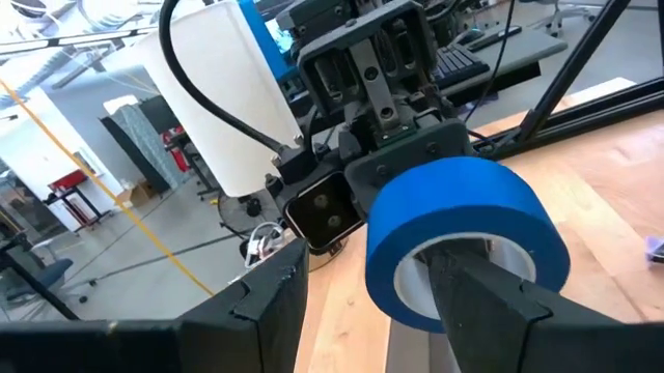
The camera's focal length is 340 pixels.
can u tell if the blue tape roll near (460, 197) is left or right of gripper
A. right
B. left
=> A.
